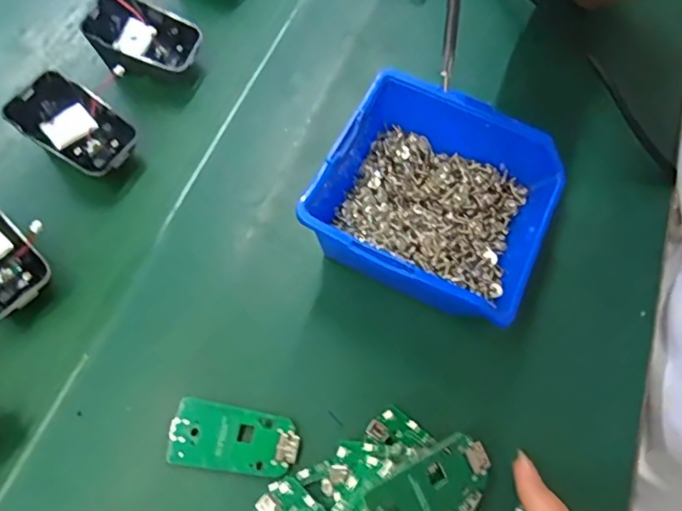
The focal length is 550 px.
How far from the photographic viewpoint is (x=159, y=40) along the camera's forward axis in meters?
0.390

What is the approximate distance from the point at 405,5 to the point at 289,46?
0.340 feet

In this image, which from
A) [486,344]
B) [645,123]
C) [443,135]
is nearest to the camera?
[486,344]

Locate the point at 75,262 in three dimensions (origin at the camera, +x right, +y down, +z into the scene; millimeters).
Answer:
(-158, 4, 334)

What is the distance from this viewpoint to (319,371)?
30.0cm

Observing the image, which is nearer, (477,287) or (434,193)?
(477,287)

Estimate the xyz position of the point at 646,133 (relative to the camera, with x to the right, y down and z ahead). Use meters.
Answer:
(0.219, -0.088, 0.382)

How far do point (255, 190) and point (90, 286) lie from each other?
0.114 m

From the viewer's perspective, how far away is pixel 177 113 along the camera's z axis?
0.382 m

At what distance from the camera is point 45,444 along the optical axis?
11.03 inches

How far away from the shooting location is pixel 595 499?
270 mm

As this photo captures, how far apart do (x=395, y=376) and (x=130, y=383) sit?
142mm

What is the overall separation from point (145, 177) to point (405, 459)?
0.237 m

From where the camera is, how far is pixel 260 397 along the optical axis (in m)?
0.294

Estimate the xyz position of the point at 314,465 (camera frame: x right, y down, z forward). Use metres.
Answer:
(-0.013, 0.107, 0.279)

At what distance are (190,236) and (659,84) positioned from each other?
35.2 cm

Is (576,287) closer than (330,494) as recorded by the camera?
No

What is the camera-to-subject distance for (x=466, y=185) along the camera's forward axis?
0.327m

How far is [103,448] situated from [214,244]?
0.128 metres

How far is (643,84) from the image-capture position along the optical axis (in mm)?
394

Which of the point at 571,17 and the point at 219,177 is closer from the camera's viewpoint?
the point at 219,177

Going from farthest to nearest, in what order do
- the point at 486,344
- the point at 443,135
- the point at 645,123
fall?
the point at 645,123
the point at 443,135
the point at 486,344

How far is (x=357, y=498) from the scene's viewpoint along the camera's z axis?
26.1 cm
